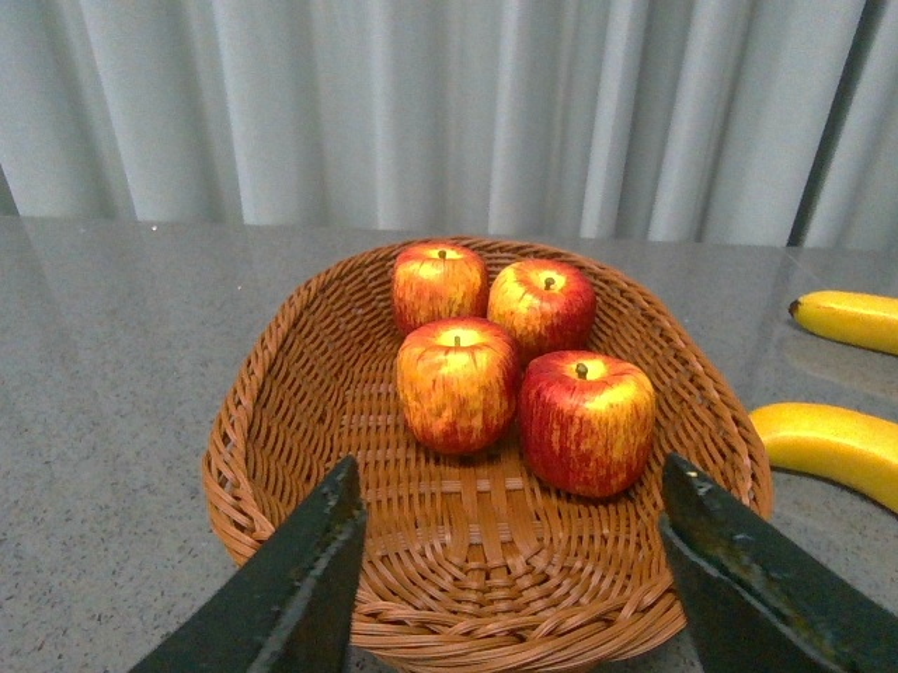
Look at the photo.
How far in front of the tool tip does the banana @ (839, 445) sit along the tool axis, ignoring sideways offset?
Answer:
Roughly 15.0 cm
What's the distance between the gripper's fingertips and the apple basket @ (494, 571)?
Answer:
Roughly 15.7 cm
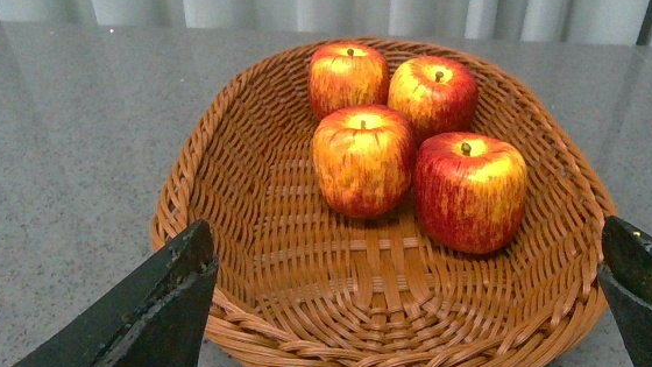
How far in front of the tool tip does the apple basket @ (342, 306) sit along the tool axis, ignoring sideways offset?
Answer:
Roughly 8.6 cm
